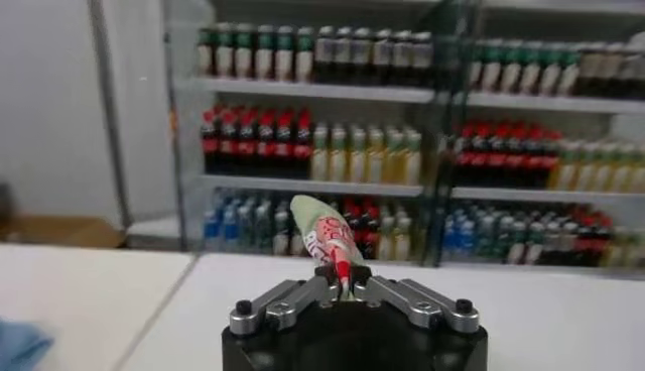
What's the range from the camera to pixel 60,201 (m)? The camera is 1.921m from pixel 60,201.
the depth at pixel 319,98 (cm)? I'd say 147.0cm.
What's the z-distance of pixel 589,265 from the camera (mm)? The camera is 1416mm from pixel 589,265.
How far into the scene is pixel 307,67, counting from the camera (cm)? It's 118.8cm away.
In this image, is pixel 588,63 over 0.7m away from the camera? yes
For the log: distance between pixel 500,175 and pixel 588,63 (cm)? It comes to 50.5cm.
